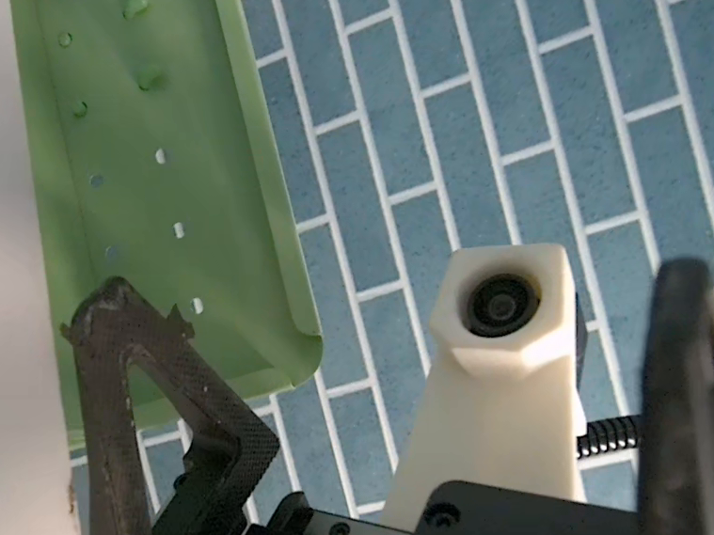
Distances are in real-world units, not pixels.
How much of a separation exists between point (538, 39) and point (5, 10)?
0.455 metres

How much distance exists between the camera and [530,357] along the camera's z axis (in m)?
0.168

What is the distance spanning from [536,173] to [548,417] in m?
0.378

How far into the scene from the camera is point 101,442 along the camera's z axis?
0.103 meters

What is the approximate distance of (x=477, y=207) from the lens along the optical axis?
519mm

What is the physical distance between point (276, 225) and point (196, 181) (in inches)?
1.48

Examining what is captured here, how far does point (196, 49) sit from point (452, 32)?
30.8cm

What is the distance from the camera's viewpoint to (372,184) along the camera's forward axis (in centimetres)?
52.2

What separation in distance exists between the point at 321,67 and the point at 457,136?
0.117 m

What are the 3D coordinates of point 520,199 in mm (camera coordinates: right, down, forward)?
(113, -41, 518)

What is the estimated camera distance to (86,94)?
0.259 m

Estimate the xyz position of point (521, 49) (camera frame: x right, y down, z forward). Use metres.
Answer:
(0.110, -0.141, 0.527)

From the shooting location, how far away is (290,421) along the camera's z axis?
1.665 ft

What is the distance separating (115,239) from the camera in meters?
0.245

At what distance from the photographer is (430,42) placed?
52.9 centimetres

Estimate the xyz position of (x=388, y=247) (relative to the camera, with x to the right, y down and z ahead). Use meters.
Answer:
(0.019, -0.010, 0.518)

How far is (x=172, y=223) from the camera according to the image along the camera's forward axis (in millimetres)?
246

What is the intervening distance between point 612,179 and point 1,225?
1.568 feet
